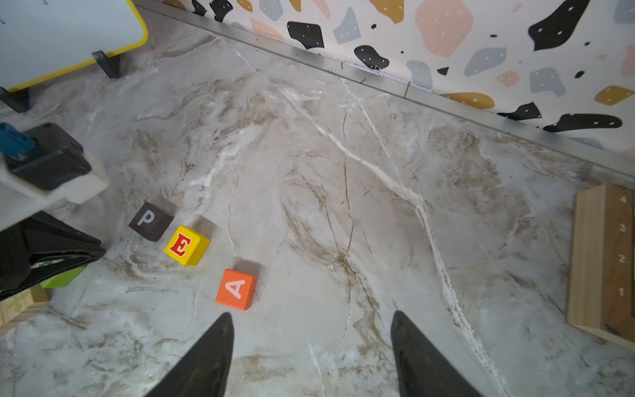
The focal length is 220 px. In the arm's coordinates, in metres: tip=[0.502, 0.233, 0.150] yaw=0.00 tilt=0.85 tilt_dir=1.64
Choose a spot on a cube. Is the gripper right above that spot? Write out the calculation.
Cube: at (150, 221)
Spot straight below the gripper: (323, 306)
Error right in the image: about -0.182 m
Error up in the image: about 0.075 m
Image right, in the arm's axes = (cos(yaw), sin(yaw)) = (cos(0.00), sin(0.00)) = (1.000, 0.000)
Image up, in the arm's axes = (-sin(yaw), cos(yaw)) = (0.000, 1.000)
Move = error right * image right + error up * image up = -0.182 * (1.000, 0.000) + 0.075 * (0.000, 1.000) = (-0.182, 0.075) m
New position = tip + move = (0.502, 0.233) + (-0.182, 0.075) = (0.320, 0.308) m
Distance to move = sqrt((-0.182)^2 + 0.075^2) = 0.197 m
Lined up (within 0.02 m)? 0.197 >= 0.02, so no
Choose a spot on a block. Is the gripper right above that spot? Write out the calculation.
Block: at (188, 243)
Spot straight below the gripper: (323, 306)
Error right in the image: about -0.133 m
Error up in the image: about 0.053 m
Image right, in the arm's axes = (cos(yaw), sin(yaw)) = (cos(0.00), sin(0.00)) = (1.000, 0.000)
Image up, in the arm's axes = (-sin(yaw), cos(yaw)) = (0.000, 1.000)
Move = error right * image right + error up * image up = -0.133 * (1.000, 0.000) + 0.053 * (0.000, 1.000) = (-0.133, 0.053) m
New position = tip + move = (0.502, 0.233) + (-0.133, 0.053) = (0.369, 0.286) m
Distance to move = sqrt((-0.133)^2 + 0.053^2) = 0.143 m
Lined up (within 0.02 m)? 0.143 >= 0.02, so no
